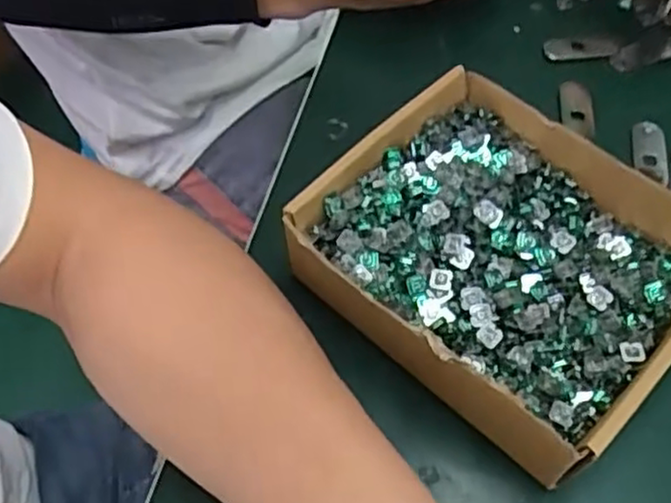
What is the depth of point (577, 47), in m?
0.44
